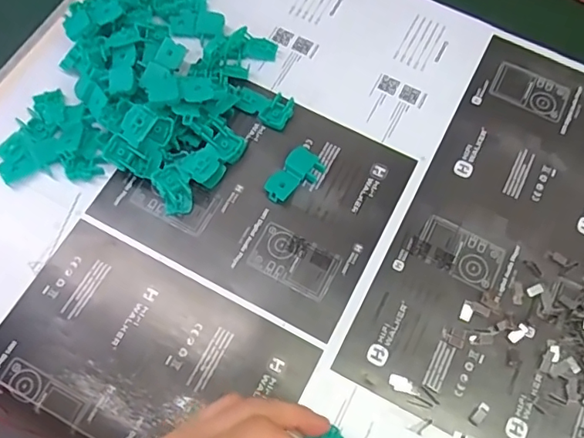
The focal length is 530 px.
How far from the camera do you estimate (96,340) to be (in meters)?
0.323

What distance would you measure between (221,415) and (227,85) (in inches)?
8.67

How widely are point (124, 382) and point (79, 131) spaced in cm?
17.1

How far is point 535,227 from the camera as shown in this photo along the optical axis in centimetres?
36.2

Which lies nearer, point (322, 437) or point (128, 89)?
point (322, 437)

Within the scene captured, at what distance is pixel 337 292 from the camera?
1.119 ft

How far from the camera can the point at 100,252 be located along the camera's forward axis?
1.131 ft

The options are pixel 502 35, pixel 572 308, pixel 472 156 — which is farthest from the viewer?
pixel 502 35

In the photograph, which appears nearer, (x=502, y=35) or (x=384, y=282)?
(x=384, y=282)

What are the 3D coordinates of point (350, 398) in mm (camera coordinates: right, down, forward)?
(35, 108, 318)

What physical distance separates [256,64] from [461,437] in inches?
11.44

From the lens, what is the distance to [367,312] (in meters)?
0.337

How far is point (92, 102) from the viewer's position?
1.202 feet

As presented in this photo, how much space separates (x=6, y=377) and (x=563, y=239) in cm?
36.5

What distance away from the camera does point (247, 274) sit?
34.3cm

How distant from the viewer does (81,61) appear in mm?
382

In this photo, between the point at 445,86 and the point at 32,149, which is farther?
the point at 445,86

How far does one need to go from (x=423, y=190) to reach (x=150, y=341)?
0.207 m

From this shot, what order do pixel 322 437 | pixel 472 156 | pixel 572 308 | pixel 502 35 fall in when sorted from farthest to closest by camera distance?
pixel 502 35 → pixel 472 156 → pixel 572 308 → pixel 322 437

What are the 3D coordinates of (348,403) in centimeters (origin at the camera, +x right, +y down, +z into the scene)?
(3.4, 11.1, 31.7)

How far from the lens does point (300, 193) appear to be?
364mm

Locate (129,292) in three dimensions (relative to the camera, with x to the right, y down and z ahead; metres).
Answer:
(-0.103, 0.047, 0.335)

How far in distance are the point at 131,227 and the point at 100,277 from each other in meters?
0.038
